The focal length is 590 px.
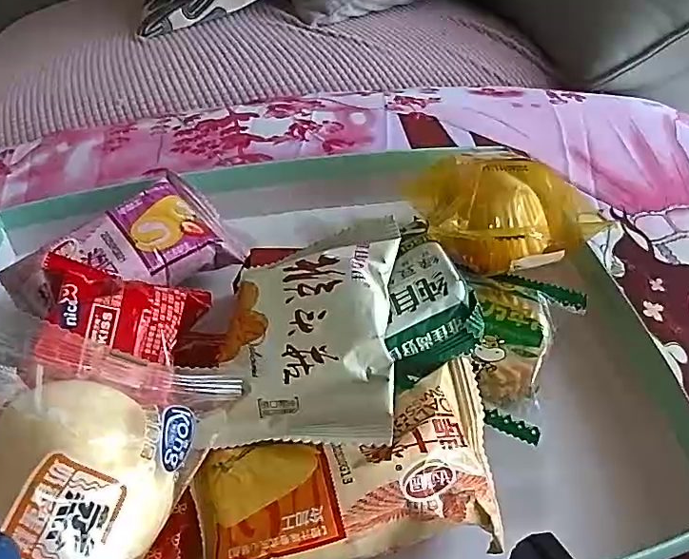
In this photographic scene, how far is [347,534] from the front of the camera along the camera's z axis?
0.498 feet

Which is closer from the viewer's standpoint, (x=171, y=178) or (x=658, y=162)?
(x=171, y=178)

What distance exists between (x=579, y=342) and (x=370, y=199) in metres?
0.138

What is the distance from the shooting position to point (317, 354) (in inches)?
7.04

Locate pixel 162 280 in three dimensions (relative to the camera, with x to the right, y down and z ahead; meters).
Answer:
(-0.078, 0.000, 0.243)

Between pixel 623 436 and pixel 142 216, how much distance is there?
0.224 metres

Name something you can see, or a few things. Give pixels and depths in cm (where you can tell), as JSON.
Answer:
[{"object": "clear-wrapped round bun", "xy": [79, 473]}, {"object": "orange packet", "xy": [279, 511], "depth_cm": 15.4}, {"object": "teal-rimmed tray", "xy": [669, 445], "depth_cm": 19.7}, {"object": "yellow wrapped cake", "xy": [498, 212], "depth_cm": 22.9}, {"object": "purple packet", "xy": [165, 231], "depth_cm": 24.7}]

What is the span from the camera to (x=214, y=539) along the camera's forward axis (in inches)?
6.09

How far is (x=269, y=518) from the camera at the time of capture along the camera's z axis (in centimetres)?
15.3

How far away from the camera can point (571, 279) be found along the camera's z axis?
0.869ft

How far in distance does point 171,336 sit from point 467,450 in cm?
10.3

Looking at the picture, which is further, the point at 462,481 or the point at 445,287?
the point at 445,287

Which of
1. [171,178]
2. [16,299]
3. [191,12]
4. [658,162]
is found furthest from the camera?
[191,12]

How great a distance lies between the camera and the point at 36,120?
0.443 metres

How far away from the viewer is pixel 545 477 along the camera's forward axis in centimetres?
19.6

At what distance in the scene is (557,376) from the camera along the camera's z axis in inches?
9.10

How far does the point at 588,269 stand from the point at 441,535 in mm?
143

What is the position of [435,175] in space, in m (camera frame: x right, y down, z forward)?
(0.044, -0.050, 0.277)
